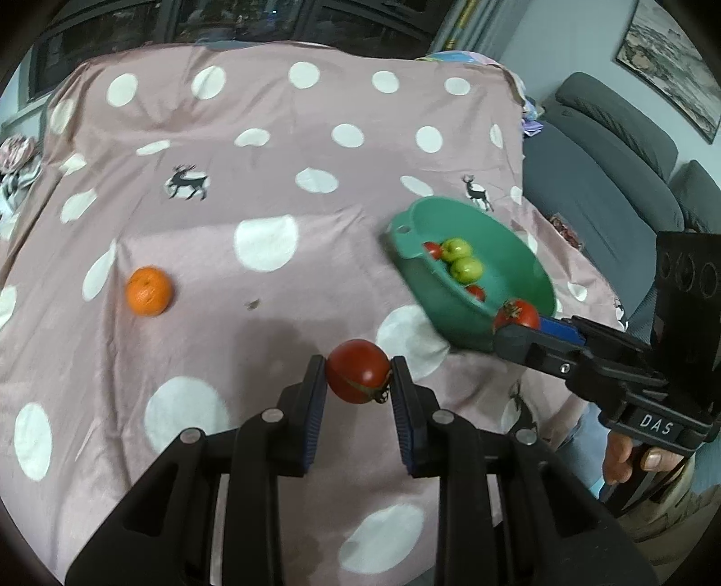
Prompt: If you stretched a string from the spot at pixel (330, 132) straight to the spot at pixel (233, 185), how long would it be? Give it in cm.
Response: 27.1 centimetres.

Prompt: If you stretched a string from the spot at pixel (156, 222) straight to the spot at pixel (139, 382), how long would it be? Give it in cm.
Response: 18.0 centimetres.

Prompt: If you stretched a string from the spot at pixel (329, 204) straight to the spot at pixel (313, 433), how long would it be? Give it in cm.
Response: 33.6 centimetres.

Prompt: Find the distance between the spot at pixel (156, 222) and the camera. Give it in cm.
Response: 23.8 centimetres.

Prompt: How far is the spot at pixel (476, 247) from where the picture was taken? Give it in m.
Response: 0.374 metres.

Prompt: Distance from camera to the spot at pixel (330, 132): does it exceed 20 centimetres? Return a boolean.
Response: True

